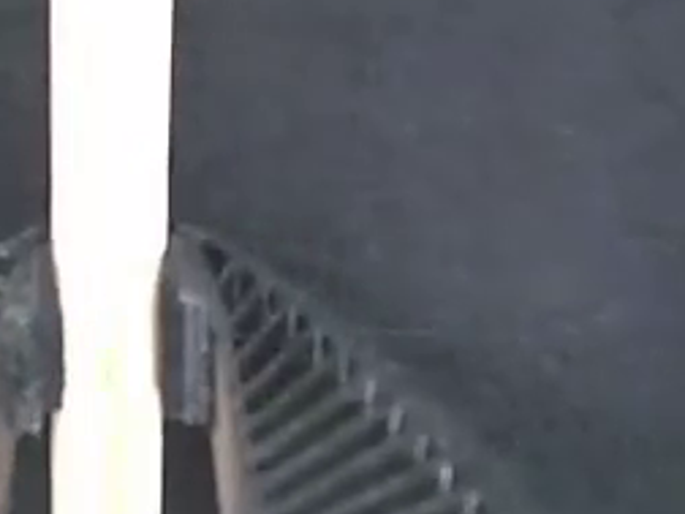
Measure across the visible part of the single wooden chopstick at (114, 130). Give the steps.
Physical size ≈ 1.2 cm
Edges: (50, 130), (169, 130)
Size in pixels = 169 - 50 = 119 px
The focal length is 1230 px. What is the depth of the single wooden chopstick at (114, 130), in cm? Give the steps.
Distance = focal length * physical size / size in pixels = 1230 * 1.2 / 119 = 12.4 cm
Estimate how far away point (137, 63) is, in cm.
12.1
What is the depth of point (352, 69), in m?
0.12
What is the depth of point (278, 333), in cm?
11.1
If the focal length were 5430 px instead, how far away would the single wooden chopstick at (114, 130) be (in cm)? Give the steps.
Distance = focal length * physical size / size in pixels = 5430 * 1.2 / 119 = 54.8 cm
